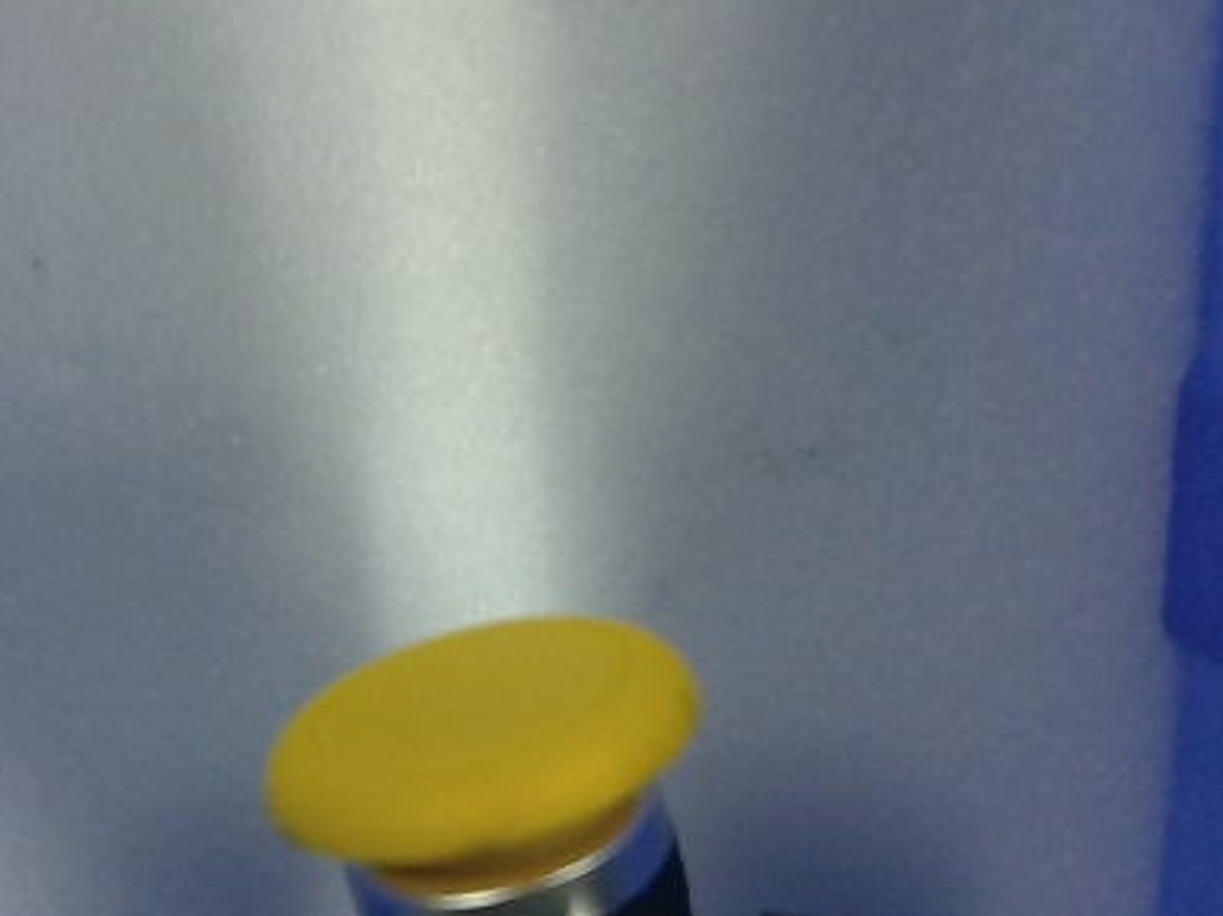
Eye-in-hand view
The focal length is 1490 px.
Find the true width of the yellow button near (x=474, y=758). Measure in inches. About 1.7 in.
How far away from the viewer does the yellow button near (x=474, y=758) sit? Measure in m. It's about 0.138 m away.
